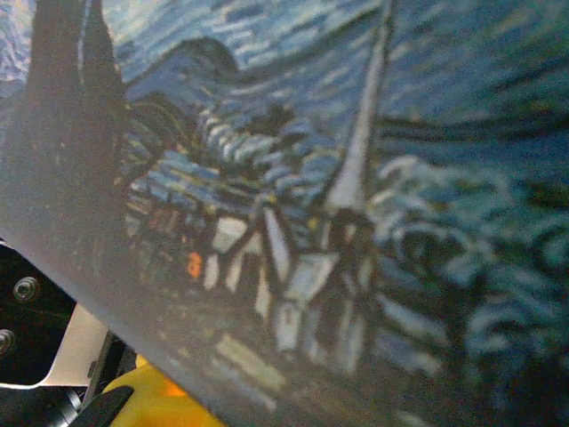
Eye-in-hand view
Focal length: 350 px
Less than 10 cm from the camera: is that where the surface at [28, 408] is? No.
